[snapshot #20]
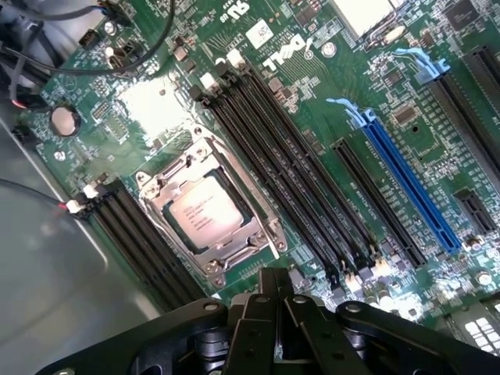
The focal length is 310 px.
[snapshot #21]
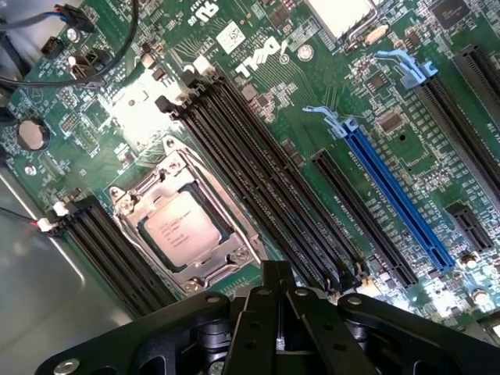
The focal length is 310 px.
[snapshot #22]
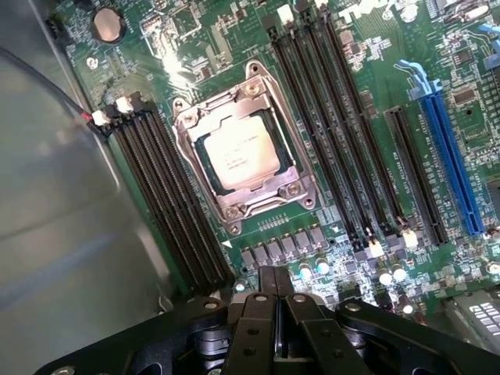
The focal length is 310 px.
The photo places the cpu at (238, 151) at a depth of 20 centimetres.
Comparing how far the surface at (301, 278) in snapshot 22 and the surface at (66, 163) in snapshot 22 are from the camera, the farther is the surface at (301, 278) in snapshot 22.
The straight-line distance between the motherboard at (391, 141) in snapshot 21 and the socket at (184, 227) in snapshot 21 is 13 centimetres.
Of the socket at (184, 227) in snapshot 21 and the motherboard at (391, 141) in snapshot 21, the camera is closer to the motherboard.
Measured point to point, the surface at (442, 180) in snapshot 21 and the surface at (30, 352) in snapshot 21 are 25 centimetres apart.
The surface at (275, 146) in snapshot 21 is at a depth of 17 centimetres.
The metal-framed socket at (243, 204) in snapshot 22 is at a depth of 21 centimetres.
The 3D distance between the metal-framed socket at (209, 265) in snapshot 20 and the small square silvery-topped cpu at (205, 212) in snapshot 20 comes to 4 centimetres.
